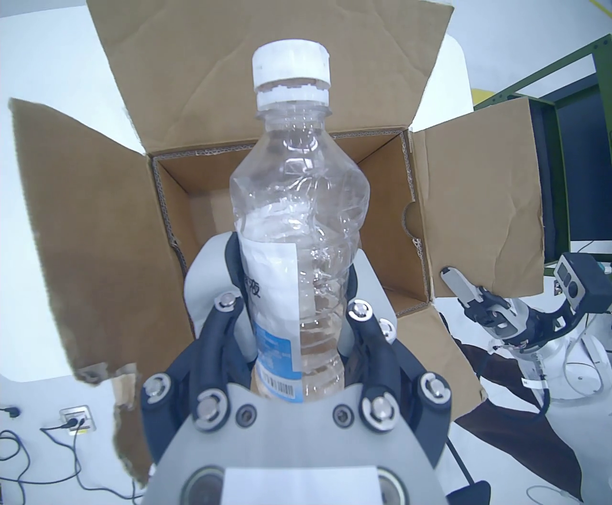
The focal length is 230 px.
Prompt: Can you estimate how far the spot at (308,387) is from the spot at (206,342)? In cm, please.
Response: Approx. 7 cm.

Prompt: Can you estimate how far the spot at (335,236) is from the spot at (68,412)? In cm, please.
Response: Approx. 134 cm.

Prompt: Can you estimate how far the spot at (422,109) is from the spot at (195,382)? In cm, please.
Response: Approx. 61 cm.

